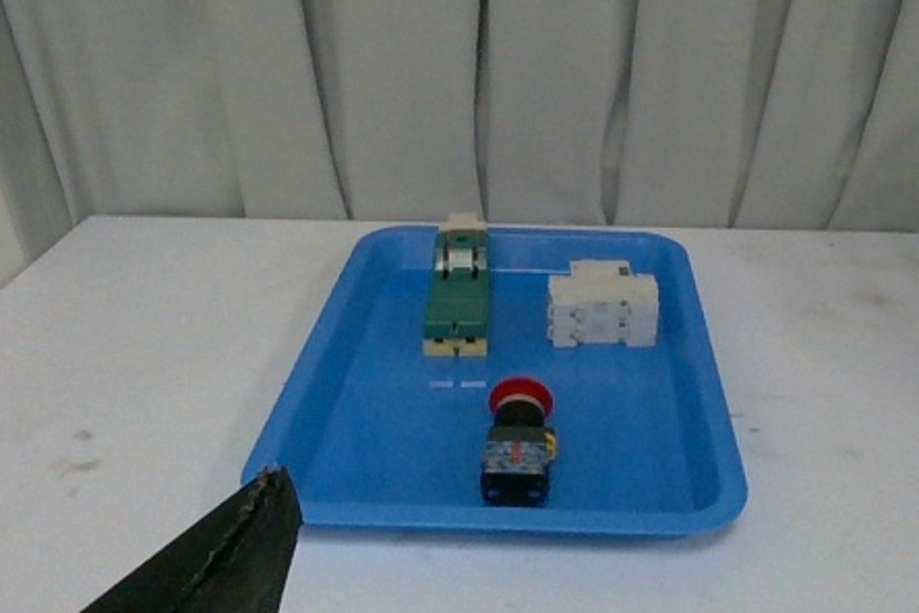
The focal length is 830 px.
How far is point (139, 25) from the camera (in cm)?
63.5
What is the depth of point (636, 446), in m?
0.50
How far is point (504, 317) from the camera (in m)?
0.63
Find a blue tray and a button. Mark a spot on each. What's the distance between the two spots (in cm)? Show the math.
Blue tray: at (688, 396), depth ~ 52.3 cm
Button: at (516, 440), depth ~ 45.6 cm
Offset in the image plane ~ 10.8 cm
Depth offset = 52.3 - 45.6 = 6.7 cm
Straight-line distance = sqrt(offset in the image plane**2 + depth offset**2) = sqrt(10.8**2 + 6.7**2) = 12.7 cm
